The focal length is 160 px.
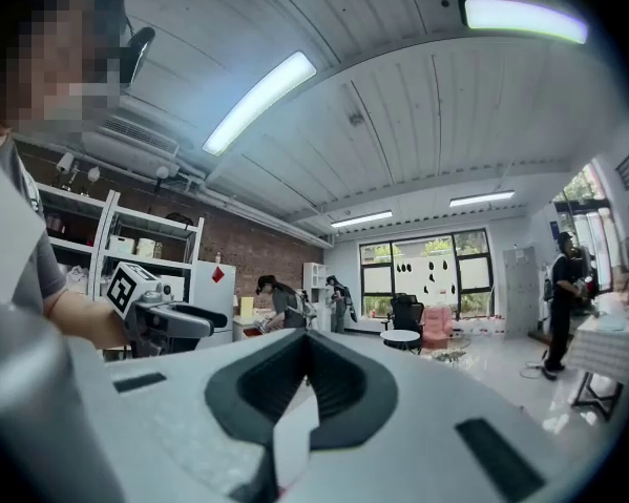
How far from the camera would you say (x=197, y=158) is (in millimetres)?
1712

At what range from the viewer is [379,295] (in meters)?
4.30

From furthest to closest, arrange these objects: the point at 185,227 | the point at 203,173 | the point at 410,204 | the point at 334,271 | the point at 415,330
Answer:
1. the point at 334,271
2. the point at 410,204
3. the point at 415,330
4. the point at 203,173
5. the point at 185,227

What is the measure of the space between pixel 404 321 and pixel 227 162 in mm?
3629

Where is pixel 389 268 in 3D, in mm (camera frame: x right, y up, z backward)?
(2142, -479, -4324)

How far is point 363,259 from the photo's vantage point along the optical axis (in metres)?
4.77

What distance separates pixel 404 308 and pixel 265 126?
330.7 cm

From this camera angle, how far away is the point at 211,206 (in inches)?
94.01

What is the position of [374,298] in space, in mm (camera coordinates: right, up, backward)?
(1742, -1370, -4366)

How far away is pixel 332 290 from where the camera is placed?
178.21 inches

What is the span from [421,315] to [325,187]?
271.1cm

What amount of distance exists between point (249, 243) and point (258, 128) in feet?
6.94

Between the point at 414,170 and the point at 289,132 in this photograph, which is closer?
the point at 289,132

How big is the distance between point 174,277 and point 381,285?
4.60 m

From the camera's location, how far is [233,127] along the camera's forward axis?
3.421ft

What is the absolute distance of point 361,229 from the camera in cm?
458.6

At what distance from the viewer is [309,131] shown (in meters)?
1.54

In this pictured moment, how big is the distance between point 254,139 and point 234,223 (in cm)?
171.1

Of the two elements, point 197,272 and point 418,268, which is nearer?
point 197,272

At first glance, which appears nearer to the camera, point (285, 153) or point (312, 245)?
point (285, 153)

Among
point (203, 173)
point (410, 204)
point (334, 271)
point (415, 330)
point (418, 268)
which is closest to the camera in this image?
point (203, 173)

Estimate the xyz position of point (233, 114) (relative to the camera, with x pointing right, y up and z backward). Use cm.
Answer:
(-61.9, 106.4, -92.8)

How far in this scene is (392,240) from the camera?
4425mm
